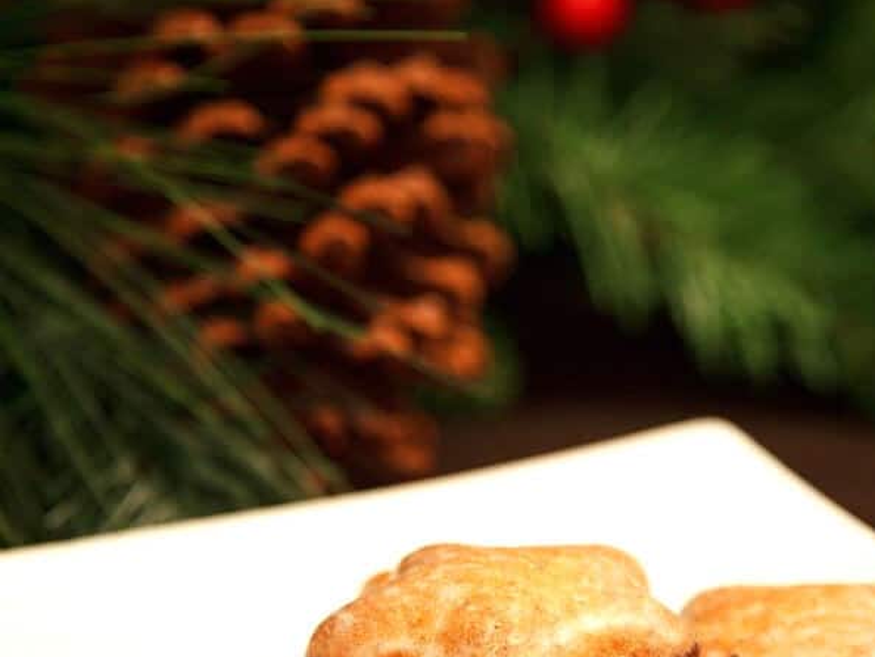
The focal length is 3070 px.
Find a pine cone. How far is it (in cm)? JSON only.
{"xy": [313, 136], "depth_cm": 49.1}
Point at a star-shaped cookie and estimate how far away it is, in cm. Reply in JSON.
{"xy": [503, 628], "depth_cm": 37.4}
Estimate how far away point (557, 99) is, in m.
0.571
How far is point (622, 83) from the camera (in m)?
0.588
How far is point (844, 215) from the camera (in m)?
0.580
